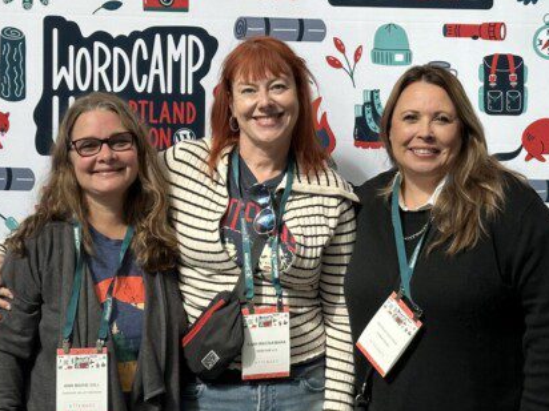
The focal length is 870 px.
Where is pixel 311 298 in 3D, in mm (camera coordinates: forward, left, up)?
(2071, -88, -223)

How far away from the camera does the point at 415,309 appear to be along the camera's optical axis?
1.84 metres

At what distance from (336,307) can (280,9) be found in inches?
36.7

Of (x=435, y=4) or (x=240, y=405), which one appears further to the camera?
(x=435, y=4)

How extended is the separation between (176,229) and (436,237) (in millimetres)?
595

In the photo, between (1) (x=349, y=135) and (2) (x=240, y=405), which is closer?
(2) (x=240, y=405)

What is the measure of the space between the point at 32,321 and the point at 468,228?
0.96 meters

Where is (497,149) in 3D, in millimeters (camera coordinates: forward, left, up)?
(2538, -660, 165)

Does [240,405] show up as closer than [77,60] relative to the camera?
Yes

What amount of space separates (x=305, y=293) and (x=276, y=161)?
0.32m

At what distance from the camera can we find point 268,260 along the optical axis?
1967 millimetres

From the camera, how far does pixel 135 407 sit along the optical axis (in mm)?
1937

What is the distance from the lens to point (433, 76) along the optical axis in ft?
6.31

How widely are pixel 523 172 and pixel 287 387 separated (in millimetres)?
1022

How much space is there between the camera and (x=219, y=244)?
6.41 ft

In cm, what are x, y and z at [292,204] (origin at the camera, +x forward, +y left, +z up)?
(201, -4, 0)

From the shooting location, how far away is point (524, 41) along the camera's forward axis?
249 cm

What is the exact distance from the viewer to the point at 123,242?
1976 mm

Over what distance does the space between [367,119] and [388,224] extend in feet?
2.12

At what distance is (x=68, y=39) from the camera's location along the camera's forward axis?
2.53 m

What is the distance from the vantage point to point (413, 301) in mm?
1849
